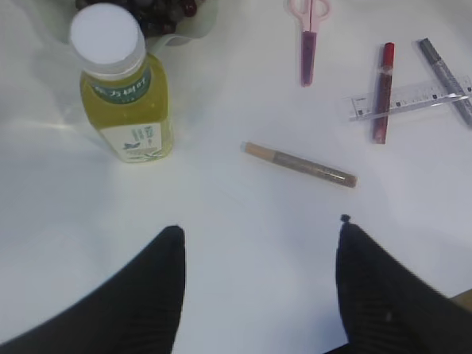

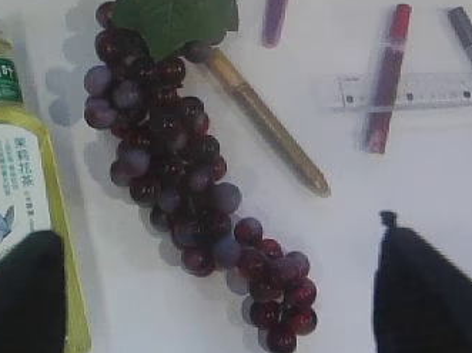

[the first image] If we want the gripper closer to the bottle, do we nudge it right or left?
left
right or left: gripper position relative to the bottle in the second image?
right
